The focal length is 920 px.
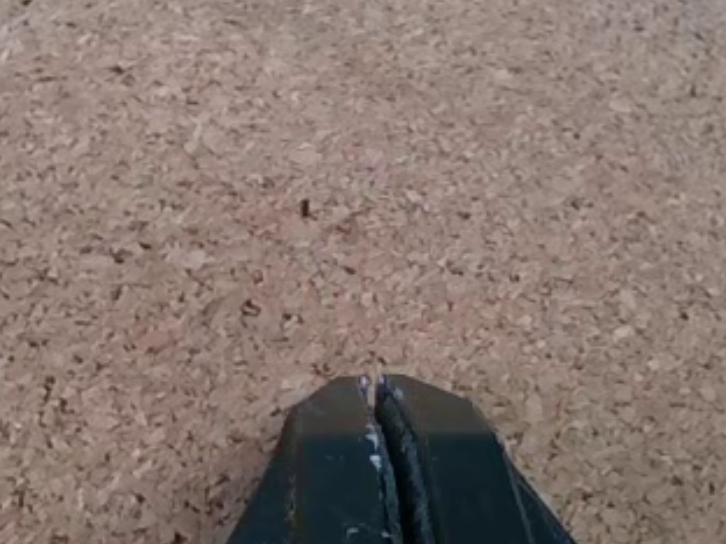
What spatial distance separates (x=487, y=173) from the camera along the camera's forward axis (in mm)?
136

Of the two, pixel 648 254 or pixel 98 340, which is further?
pixel 648 254

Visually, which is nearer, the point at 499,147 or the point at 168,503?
the point at 168,503

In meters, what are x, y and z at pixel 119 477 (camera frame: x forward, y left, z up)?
(0.097, 0.027, -0.022)

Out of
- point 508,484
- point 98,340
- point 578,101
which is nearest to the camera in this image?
point 508,484

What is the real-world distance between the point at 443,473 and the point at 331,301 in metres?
0.042

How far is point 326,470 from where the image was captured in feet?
0.267

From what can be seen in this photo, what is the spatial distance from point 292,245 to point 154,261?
1.8cm

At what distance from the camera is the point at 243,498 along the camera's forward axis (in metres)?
0.098

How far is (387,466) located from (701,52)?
0.368ft

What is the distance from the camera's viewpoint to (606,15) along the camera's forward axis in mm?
168

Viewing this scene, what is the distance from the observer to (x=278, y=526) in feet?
0.249

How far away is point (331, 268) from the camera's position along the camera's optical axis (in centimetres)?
12.0

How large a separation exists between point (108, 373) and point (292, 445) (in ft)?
0.095

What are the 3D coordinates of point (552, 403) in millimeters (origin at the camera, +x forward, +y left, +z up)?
(113, -23, -16)

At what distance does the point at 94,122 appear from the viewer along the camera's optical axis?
0.126 m

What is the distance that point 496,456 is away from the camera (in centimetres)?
8.1

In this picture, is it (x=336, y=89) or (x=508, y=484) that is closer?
(x=508, y=484)

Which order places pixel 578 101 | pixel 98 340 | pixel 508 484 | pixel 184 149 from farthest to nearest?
pixel 578 101 > pixel 184 149 > pixel 98 340 > pixel 508 484

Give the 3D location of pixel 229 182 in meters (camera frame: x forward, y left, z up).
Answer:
(0.126, 0.019, 0.012)

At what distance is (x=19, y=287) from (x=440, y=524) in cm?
6.3

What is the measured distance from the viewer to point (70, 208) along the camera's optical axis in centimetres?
11.6

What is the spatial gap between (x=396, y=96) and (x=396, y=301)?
40 millimetres
